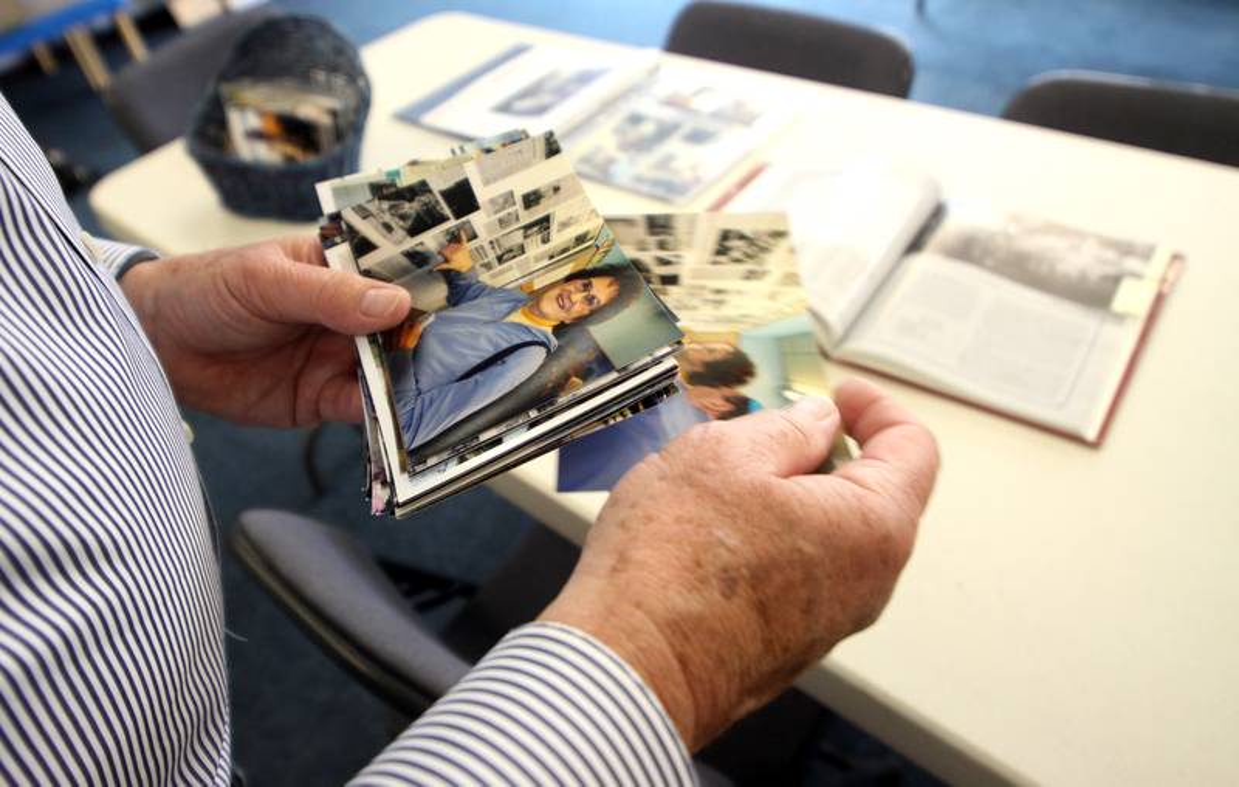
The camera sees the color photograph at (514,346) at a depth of 12.8 inches.
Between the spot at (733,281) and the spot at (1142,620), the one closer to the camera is the spot at (1142,620).
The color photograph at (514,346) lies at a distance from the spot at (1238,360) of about 12.4 inches.
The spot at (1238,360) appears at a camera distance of 15.1 inches.
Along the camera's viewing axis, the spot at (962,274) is 16.5 inches out.
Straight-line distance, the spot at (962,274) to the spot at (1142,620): 6.9 inches.
